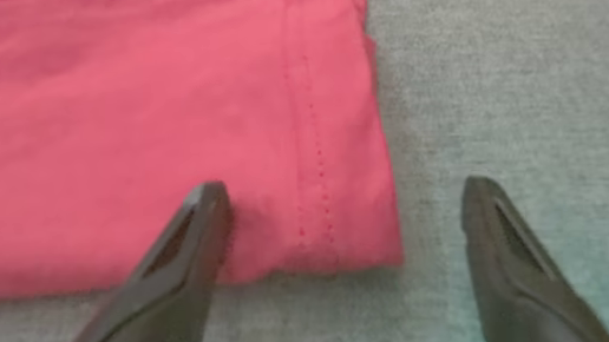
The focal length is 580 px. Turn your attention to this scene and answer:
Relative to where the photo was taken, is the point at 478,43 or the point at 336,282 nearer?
the point at 336,282

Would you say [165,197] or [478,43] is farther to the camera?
[478,43]

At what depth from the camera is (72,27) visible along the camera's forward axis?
155mm

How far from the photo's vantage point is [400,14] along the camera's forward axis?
0.155 meters

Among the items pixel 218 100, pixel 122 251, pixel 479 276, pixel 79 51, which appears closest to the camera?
pixel 479 276

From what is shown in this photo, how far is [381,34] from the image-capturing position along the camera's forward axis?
15.0cm

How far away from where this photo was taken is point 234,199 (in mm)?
113

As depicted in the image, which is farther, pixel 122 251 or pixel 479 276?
pixel 122 251

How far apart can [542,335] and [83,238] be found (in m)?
0.083

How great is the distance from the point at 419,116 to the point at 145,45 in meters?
0.072

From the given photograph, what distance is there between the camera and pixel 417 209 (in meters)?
0.115

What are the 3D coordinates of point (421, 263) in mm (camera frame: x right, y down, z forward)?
(22, 17, 108)

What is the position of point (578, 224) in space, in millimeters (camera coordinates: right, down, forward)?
(53, 10, 110)

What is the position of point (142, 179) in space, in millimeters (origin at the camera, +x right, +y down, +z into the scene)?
(-33, 2, 121)

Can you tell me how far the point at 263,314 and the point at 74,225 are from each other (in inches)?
1.63

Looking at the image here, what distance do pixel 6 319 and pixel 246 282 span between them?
44 mm

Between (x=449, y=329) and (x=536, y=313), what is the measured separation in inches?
1.04

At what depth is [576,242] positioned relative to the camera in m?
0.107

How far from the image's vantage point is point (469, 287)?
104 mm

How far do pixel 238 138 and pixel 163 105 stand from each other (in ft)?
0.075

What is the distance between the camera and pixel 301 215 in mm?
106

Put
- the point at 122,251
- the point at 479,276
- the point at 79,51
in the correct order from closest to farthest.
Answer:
the point at 479,276, the point at 122,251, the point at 79,51

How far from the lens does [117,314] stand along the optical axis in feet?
0.260
